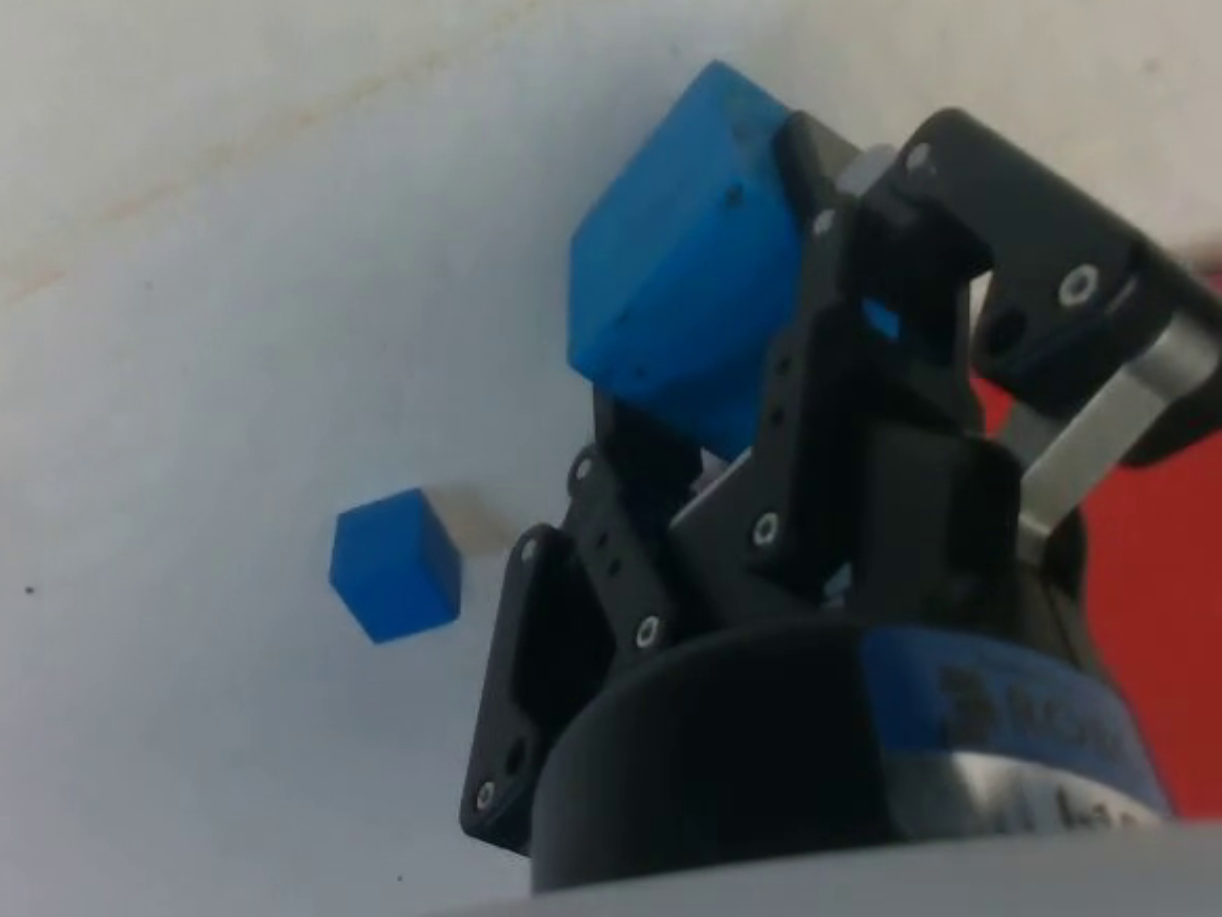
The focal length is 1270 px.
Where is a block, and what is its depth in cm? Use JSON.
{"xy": [396, 560], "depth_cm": 36.1}
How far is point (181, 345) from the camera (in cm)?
35.1
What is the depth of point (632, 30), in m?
0.30
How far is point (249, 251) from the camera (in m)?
0.33
